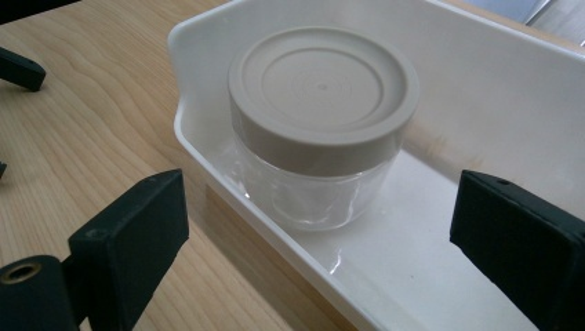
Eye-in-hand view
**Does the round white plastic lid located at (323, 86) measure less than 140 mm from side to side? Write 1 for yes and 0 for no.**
1

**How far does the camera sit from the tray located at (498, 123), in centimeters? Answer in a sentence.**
The camera is separated from the tray located at (498, 123) by 17.0 cm.

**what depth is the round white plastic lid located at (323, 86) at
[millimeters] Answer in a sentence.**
The distance between the lens and the round white plastic lid located at (323, 86) is 128 mm.

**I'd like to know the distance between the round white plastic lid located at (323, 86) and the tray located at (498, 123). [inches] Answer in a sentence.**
The real-world distance between the round white plastic lid located at (323, 86) and the tray located at (498, 123) is approximately 4.5 in.

